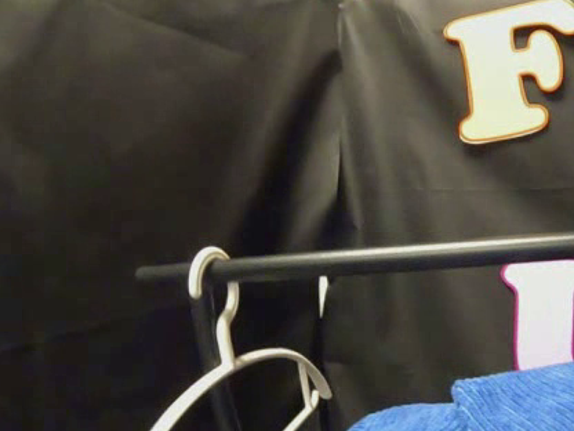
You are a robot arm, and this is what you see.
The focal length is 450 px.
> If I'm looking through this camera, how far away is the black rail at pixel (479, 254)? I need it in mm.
Approximately 224 mm
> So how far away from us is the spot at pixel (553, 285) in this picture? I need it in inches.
Approximately 23.4 in
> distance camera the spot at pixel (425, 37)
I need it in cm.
Approximately 82.3 cm
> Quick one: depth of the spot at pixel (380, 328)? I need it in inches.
Approximately 29.5 in
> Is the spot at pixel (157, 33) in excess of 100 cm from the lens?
No
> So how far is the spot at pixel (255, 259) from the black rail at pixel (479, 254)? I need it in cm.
Approximately 14.2 cm
